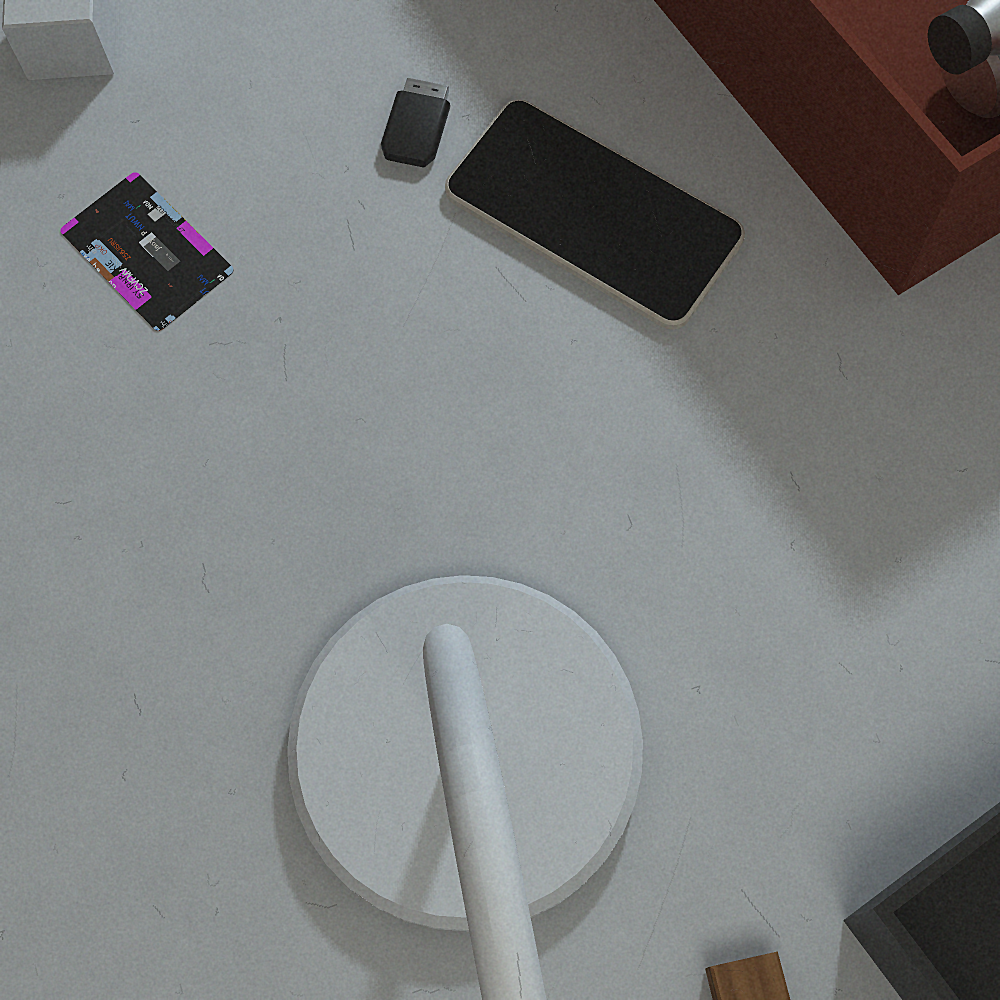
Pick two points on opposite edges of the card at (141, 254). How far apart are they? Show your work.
Actual size ≈ 5.3 cm
Endpoints: (112, 284), (181, 216)
Apparent size = √((181 − 112)² + (284 − 216)²) = 97 px
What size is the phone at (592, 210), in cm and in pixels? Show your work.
Actual size ≈ 15.3 cm
Endpoints: (476, 142), (715, 282)
Apparent size = √((715 − 476)² + (282 − 142)²) = 277 px
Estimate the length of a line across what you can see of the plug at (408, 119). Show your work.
Actual size ≈ 3.0 cm
Endpoints: (390, 114), (442, 130)
Apparent size = √((442 − 390)² + (130 − 114)²) = 54 px
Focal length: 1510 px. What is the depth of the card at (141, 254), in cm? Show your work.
Distance = focal length × actual size ÷ apparent size = 1510 × 5.3 ÷ 97 = 82.5 cm
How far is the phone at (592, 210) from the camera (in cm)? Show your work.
Distance = focal length × actual size ÷ apparent size = 1510 × 15.3 ÷ 277 = 83.4 cm
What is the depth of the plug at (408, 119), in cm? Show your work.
Distance = focal length × actual size ÷ apparent size = 1510 × 3.0 ÷ 54 = 83.9 cm
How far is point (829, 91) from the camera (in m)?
0.75
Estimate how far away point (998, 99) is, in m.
0.80
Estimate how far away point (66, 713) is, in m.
0.73
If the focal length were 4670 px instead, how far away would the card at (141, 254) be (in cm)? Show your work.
Distance = focal length × actual size ÷ apparent size = 4670 × 5.3 ÷ 97 = 255.2 cm
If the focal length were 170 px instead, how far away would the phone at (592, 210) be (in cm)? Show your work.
Distance = focal length × actual size ÷ apparent size = 170 × 15.3 ÷ 277 = 9.4 cm
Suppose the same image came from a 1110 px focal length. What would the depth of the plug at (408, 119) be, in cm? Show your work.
Distance = focal length × actual size ÷ apparent size = 1110 × 3.0 ÷ 54 = 61.7 cm
